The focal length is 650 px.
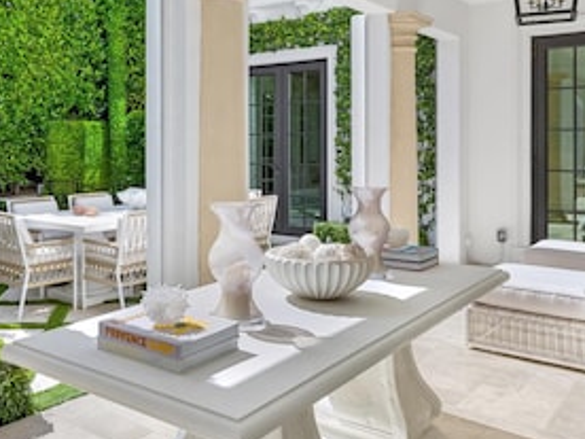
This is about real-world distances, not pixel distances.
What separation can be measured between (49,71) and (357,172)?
4466 mm

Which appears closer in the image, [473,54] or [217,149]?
[217,149]

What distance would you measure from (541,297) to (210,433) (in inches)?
121

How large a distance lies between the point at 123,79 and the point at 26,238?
15.3 ft

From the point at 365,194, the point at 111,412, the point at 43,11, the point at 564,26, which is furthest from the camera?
the point at 43,11

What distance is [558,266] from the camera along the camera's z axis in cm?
474

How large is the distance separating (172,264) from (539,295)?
209 centimetres

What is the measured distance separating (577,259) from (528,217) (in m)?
2.03

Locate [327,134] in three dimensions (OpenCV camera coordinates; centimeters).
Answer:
(38, -102, 771)

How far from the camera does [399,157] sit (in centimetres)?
563

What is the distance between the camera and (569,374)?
3810 millimetres

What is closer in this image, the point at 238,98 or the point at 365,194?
the point at 365,194

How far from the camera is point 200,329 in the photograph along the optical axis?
158 centimetres

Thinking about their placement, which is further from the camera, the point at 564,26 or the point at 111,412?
the point at 564,26

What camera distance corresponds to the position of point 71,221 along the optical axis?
192 inches

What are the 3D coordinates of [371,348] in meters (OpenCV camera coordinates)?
(0.19, 0.31, 1.70)

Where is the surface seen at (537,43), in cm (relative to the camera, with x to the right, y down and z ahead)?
(231, -172, 653)

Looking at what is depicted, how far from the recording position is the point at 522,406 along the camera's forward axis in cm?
333

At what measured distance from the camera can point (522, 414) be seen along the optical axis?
10.6 ft

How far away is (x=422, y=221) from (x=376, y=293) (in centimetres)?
498

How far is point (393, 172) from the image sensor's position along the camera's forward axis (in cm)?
558

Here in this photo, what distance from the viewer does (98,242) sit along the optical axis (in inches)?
186

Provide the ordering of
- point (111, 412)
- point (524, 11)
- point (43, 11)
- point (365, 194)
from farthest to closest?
1. point (43, 11)
2. point (524, 11)
3. point (111, 412)
4. point (365, 194)
